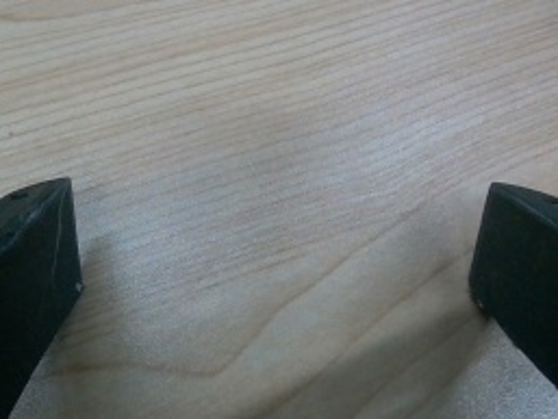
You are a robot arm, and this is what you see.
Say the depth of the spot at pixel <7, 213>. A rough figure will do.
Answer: The depth is 7 centimetres.
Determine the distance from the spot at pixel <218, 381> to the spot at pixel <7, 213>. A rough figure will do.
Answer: It comes to 5 centimetres.
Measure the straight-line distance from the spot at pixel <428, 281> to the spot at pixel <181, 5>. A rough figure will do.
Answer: It's about 10 centimetres.
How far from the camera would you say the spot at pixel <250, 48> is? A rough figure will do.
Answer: I'd say 13 centimetres.
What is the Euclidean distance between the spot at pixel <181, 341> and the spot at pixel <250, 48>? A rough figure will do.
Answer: Close to 8 centimetres.
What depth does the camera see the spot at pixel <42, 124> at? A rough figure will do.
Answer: That's 11 centimetres.
